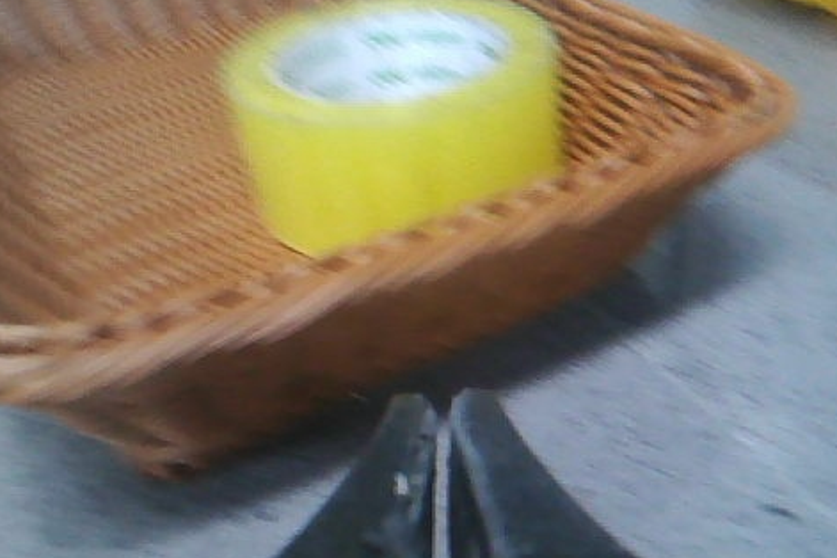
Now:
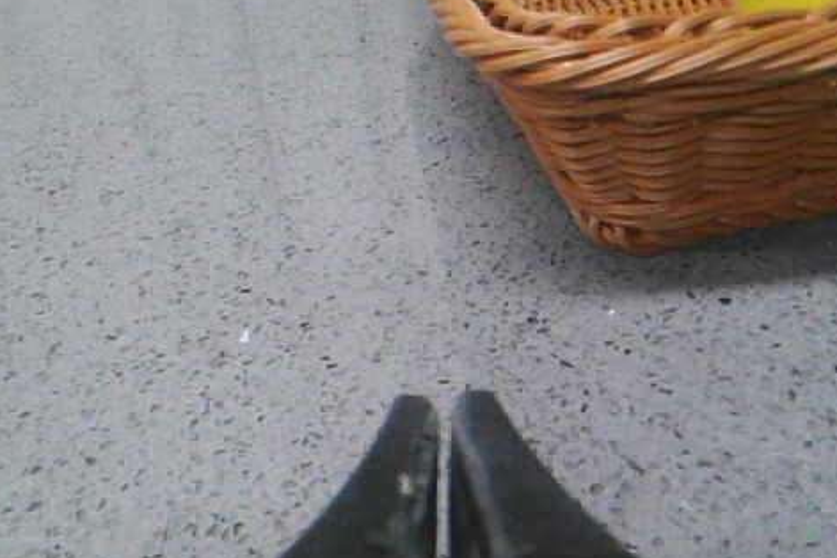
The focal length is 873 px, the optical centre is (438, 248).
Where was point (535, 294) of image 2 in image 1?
[85, 557]
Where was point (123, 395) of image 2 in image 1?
out of view
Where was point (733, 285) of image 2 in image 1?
[277, 496]
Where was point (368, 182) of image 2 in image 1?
out of view
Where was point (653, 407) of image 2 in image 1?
out of view
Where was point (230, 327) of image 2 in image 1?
out of view
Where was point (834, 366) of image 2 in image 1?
out of view
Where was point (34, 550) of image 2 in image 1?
out of view
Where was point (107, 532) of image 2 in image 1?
out of view
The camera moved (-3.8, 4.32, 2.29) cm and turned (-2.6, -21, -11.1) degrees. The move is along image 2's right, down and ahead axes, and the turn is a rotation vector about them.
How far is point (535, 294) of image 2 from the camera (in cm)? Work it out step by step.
In image 1: (85, 557)
Lens distortion: small
With the camera's turn undone = (85, 557) rotated by (2.6, 21, 11.1) degrees = (380, 453)
Parallax in y = 453 - 294 = 159 px
Pixels from centre = 453 - 248 = 205 px
Depth = (focal length · move down - pixels from centre · move ahead) / parallax = (873 · 4.32 - 205 · 2.29) / 159 = (3771.36 - 469.45) / 159 = 3301.91 / 159 = 20.8 cm
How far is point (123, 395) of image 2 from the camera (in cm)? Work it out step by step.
In image 1: out of view, so can't triangulate
Depth by eye ≈ 19.8 cm
